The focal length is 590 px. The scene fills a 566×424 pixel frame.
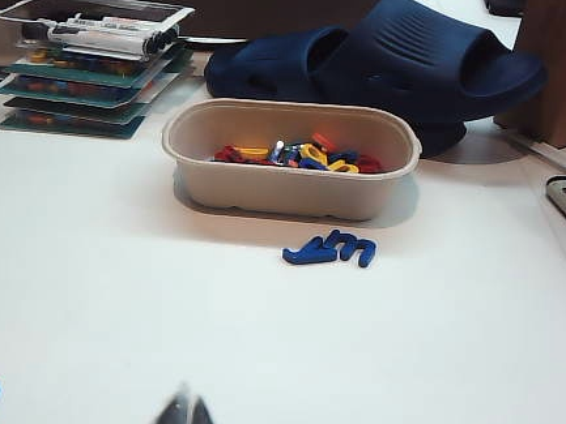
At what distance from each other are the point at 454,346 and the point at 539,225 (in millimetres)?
154

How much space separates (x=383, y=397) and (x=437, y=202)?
0.198 meters

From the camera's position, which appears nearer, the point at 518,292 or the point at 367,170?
the point at 518,292

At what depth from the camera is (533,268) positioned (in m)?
0.413

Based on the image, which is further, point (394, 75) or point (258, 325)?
point (394, 75)

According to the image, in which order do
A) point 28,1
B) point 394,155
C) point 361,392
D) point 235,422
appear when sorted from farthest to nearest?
1. point 28,1
2. point 394,155
3. point 361,392
4. point 235,422

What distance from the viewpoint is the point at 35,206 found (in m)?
0.443

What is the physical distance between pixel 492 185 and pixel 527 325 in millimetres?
159

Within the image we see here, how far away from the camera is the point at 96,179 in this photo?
478 millimetres

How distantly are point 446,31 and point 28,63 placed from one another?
0.393 metres

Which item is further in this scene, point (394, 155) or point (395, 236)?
point (394, 155)

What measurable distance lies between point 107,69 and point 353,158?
252 millimetres

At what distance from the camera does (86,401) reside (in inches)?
11.98

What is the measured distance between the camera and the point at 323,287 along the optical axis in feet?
1.260

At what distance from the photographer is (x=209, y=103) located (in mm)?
496

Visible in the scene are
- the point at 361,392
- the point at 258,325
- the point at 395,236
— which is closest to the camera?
the point at 361,392

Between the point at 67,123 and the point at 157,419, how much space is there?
1.150 ft

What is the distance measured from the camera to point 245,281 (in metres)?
0.386

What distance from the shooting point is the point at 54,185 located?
1.535 ft

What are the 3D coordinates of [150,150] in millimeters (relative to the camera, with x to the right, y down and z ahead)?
(-118, -55, 521)

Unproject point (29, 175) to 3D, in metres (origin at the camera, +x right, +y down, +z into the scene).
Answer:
(-0.210, -0.030, 0.479)

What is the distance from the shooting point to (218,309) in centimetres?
36.3

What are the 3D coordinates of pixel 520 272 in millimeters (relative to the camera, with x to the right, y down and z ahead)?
(156, 39, 408)
